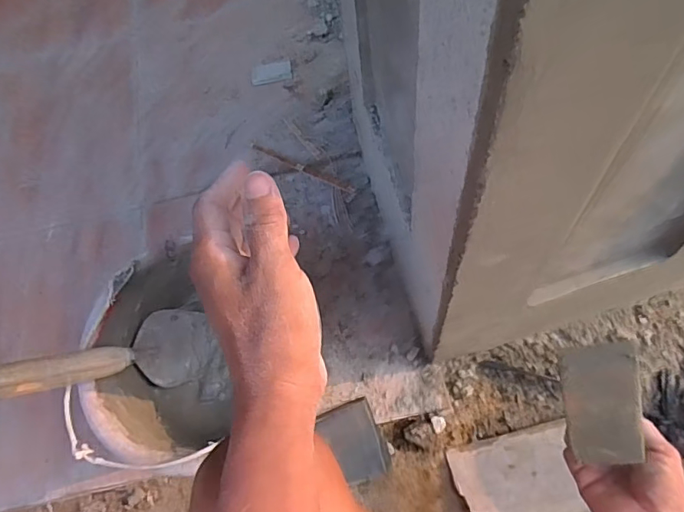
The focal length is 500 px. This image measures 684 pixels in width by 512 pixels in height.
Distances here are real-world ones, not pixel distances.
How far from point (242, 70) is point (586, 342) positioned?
68.3 cm

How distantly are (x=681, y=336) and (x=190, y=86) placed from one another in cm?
82.7

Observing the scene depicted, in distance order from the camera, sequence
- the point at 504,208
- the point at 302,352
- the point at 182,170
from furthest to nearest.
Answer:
1. the point at 182,170
2. the point at 504,208
3. the point at 302,352

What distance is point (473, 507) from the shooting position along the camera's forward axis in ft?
1.841

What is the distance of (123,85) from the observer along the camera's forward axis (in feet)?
2.844

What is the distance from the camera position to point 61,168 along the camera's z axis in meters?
0.803

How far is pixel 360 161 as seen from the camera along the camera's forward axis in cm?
75.8

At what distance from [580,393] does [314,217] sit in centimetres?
41.5

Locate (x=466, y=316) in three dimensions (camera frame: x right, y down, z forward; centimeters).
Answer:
(12.4, 6.0, 49.8)

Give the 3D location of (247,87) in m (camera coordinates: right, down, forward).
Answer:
(-0.159, -0.283, 0.844)

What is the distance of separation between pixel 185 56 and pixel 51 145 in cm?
27.0

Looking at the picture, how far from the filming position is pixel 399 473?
1.959 feet

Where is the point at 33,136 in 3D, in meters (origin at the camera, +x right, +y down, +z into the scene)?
(-0.512, -0.199, 0.834)

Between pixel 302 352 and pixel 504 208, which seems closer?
pixel 302 352

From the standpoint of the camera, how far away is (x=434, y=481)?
1.932 ft

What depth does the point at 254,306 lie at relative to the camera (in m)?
0.242

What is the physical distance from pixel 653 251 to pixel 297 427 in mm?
455

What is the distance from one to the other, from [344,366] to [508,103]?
0.471m

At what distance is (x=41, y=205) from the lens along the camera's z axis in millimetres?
773

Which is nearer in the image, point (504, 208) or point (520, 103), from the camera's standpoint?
point (520, 103)

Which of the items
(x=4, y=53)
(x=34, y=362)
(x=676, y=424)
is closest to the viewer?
(x=34, y=362)

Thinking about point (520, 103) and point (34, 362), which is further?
point (34, 362)

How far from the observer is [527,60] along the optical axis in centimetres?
20.7
